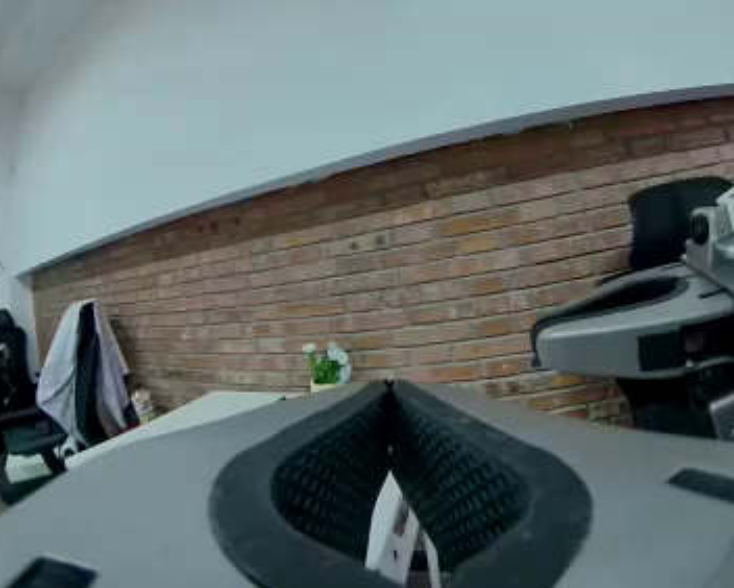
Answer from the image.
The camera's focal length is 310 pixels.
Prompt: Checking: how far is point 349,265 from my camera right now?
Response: Its depth is about 39.0 inches.

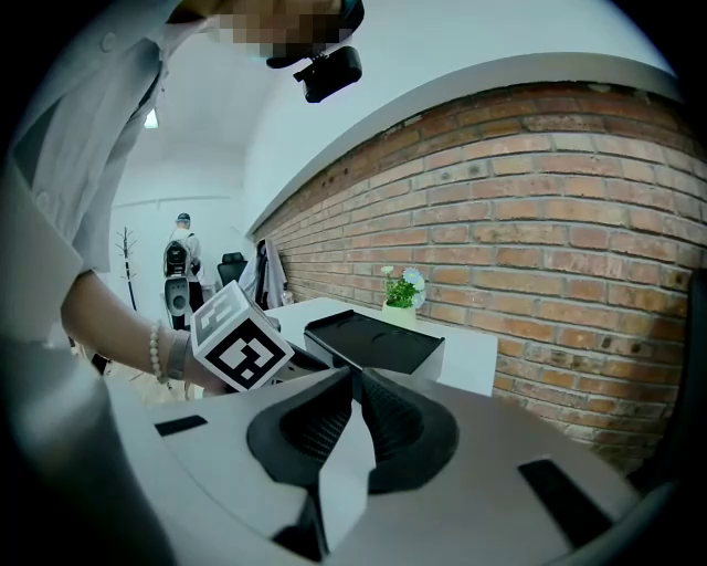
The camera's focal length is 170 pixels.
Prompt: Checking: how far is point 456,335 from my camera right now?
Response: Its depth is about 16.3 inches.

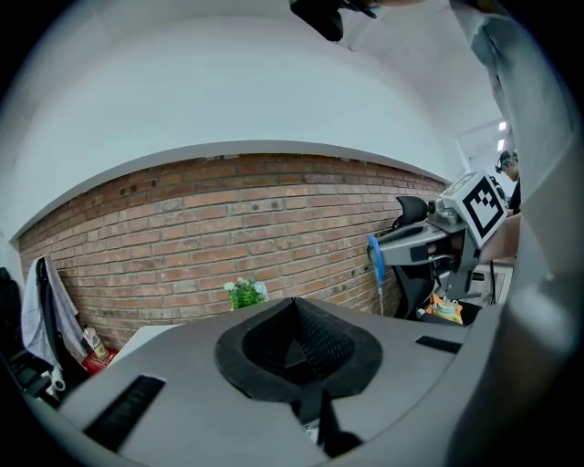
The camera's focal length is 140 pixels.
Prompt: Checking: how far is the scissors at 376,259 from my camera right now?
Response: Its depth is about 6.7 inches.

